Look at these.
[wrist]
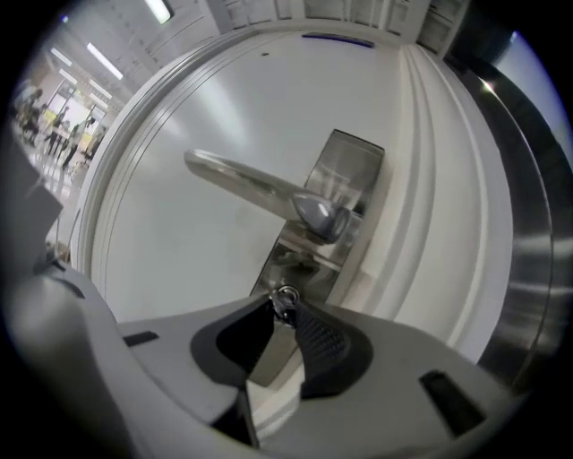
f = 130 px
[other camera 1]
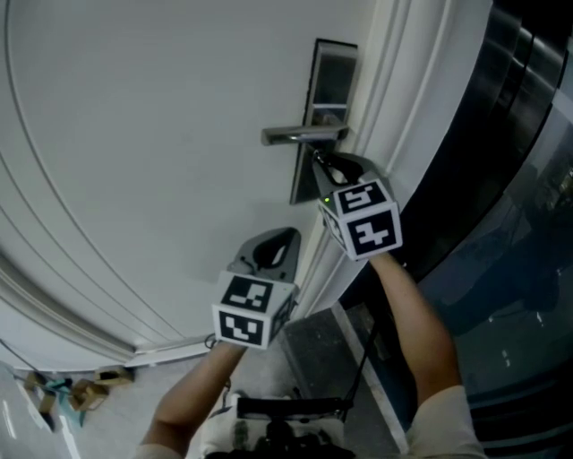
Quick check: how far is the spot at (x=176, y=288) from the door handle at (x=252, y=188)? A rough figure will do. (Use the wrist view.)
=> I'd say 187 mm.
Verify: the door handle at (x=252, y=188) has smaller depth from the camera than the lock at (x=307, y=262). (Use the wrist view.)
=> Yep
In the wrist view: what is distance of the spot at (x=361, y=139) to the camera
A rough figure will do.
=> The spot at (x=361, y=139) sits about 138 mm away.
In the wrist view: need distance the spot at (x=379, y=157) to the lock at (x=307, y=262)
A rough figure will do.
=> Estimated: 144 mm.
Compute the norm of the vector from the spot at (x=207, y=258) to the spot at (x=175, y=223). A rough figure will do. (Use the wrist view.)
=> That's roughly 81 mm.
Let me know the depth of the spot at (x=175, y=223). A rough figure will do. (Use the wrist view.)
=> About 163 mm from the camera.
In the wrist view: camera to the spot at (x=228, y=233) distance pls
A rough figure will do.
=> It's 147 mm away.
